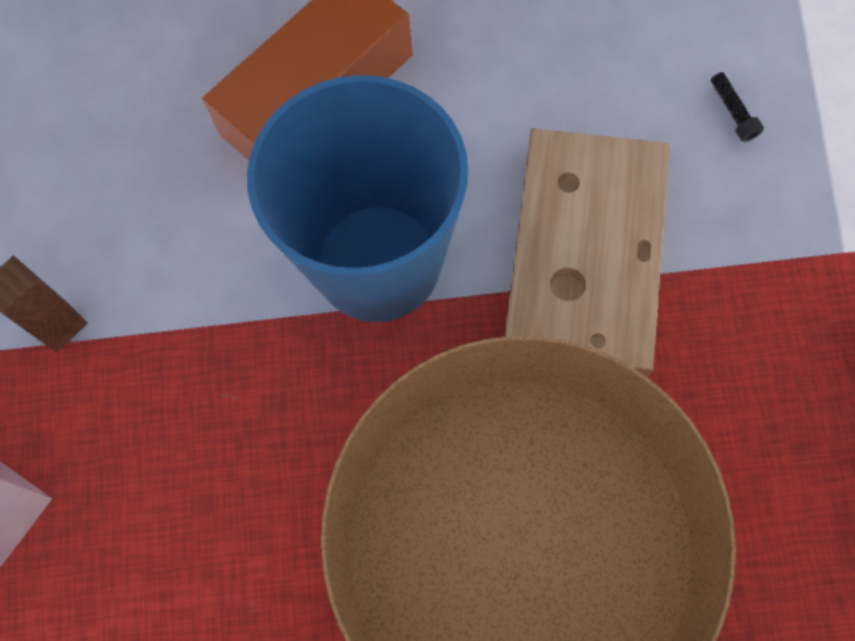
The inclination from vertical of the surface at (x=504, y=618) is 90 degrees.
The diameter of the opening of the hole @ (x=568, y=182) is 0.4 in.
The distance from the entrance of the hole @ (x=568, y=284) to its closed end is 0.4 in.
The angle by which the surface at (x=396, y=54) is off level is 90 degrees.
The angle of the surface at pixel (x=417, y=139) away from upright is 8 degrees.
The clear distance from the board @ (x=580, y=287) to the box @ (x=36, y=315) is 7.8 in.
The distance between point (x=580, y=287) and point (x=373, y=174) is 4.3 in.
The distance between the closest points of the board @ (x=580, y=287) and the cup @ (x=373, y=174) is 1.3 in.
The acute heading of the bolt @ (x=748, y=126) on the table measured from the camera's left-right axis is 66 degrees.
